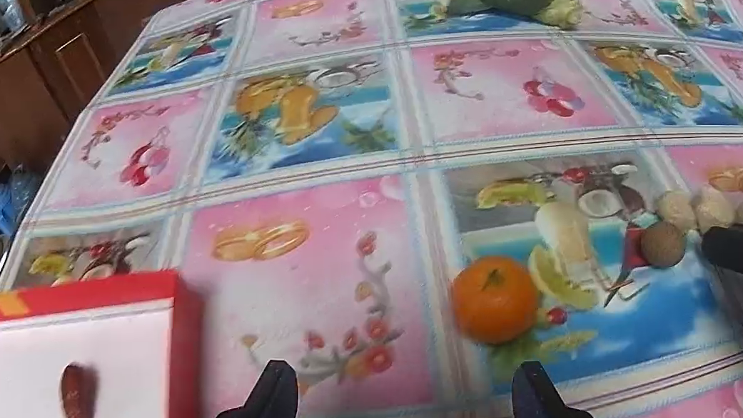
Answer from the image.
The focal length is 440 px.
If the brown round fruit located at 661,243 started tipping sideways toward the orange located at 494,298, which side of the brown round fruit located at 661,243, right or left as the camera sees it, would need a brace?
left
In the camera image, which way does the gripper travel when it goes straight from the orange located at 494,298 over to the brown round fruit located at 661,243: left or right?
right
